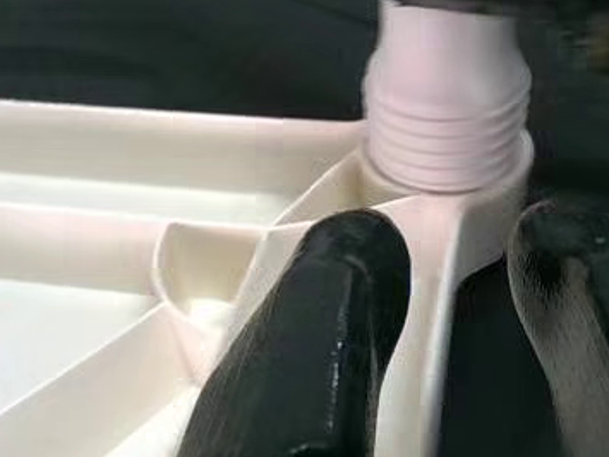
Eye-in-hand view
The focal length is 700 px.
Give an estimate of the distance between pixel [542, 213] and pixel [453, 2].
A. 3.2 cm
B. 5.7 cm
B
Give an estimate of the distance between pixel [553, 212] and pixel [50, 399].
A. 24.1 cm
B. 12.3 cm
B
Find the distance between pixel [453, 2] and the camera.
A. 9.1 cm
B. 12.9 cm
B
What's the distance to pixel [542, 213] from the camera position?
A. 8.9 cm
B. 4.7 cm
A
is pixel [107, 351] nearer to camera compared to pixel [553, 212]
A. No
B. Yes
A
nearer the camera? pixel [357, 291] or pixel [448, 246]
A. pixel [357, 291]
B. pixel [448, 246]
A
